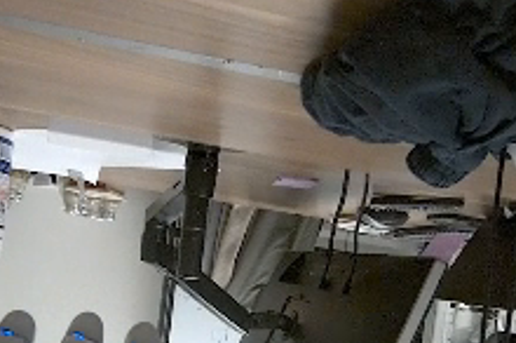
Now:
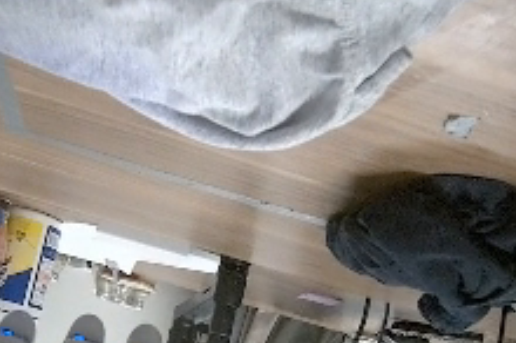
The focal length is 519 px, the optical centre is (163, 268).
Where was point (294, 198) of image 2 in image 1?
[262, 49]
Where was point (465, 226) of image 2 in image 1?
[468, 44]
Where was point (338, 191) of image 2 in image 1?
[315, 28]
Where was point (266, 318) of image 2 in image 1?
[242, 213]
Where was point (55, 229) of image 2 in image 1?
[5, 139]
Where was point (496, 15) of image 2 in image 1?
out of view
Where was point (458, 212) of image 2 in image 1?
[459, 27]
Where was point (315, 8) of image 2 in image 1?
out of view
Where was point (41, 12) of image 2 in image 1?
out of view
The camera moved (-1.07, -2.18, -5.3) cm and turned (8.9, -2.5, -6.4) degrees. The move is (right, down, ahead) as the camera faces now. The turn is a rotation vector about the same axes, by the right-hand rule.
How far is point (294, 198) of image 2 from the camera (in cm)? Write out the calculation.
In image 1: (262, 49)
Lens distortion: small, but non-square pixels can throw off triangulation
Estimated depth ≈ 43.8 cm
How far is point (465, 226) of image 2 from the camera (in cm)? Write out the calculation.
In image 1: (468, 44)
Lens distortion: small, but non-square pixels can throw off triangulation
Estimated depth ≈ 33.1 cm
